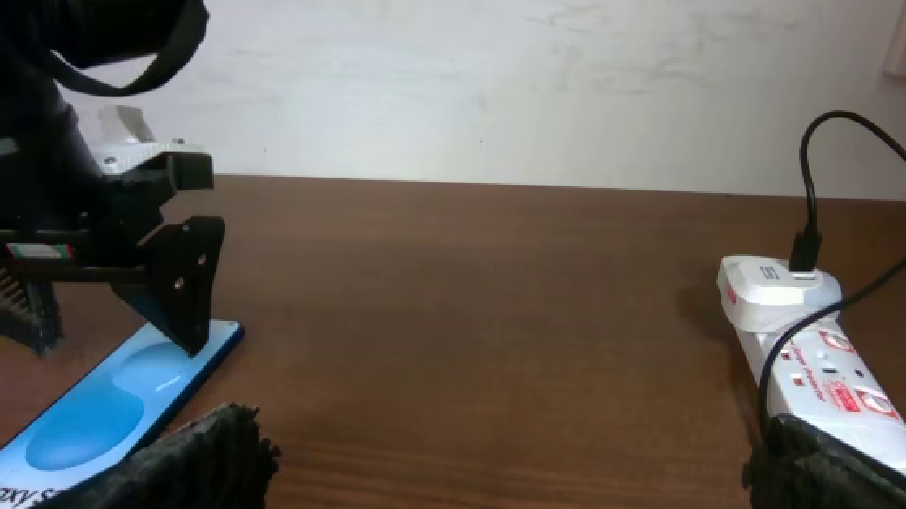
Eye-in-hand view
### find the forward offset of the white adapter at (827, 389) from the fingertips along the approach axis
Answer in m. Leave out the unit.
0.169

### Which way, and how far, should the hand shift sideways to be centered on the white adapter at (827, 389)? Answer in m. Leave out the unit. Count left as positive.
-0.180

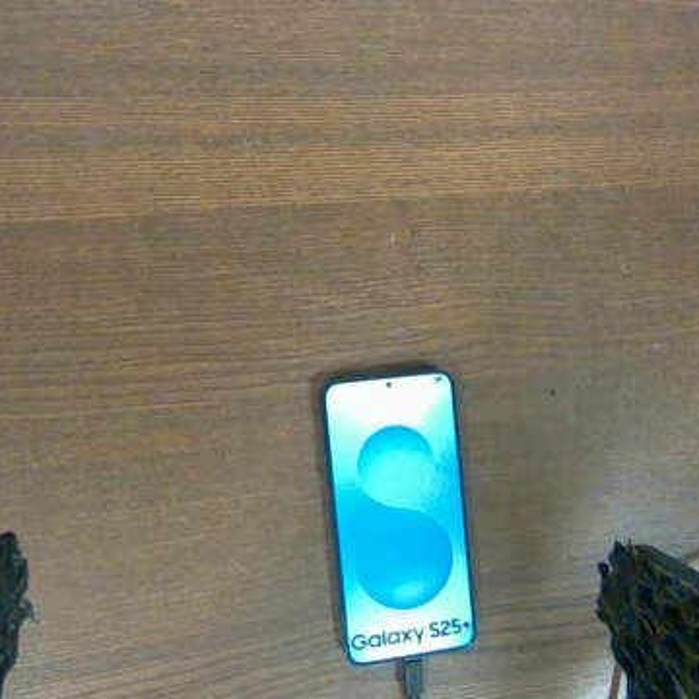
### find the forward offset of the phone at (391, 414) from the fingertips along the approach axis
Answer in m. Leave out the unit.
0.230

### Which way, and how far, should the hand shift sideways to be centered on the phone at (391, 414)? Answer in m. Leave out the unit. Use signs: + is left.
-0.037

